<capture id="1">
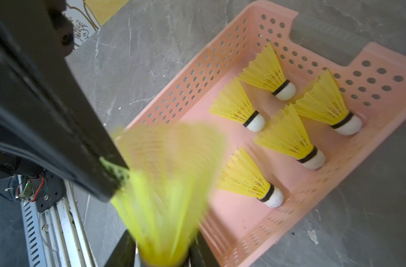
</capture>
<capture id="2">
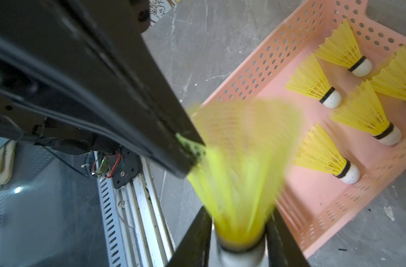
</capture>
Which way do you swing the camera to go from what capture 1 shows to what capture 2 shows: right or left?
left
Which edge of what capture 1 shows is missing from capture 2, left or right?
right
